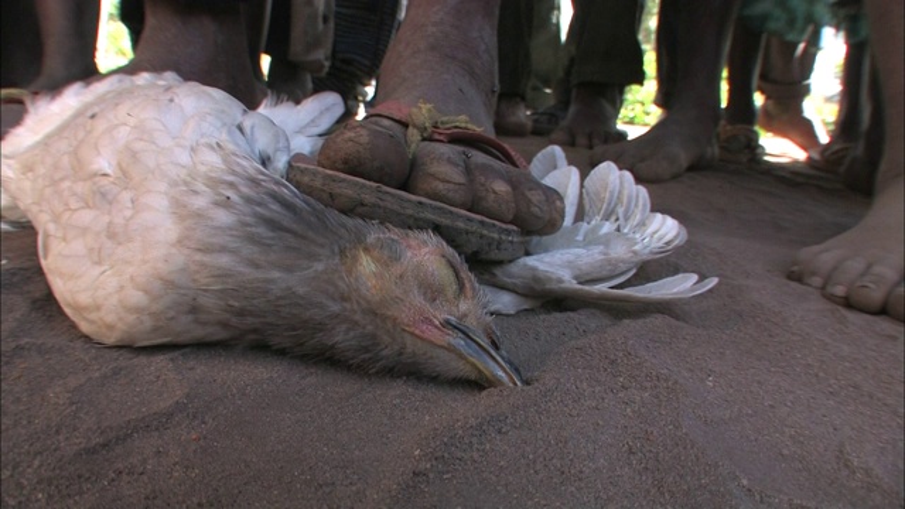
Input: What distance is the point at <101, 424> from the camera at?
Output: 35.1 cm
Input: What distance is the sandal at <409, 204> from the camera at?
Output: 40.8 cm
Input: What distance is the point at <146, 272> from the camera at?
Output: 36.4 cm
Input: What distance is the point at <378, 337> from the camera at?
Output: 37.9 cm
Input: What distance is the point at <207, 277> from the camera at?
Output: 36.6 cm
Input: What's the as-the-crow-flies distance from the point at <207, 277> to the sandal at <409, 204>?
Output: 8.8 cm
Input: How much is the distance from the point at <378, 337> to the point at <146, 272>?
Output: 8.8 cm
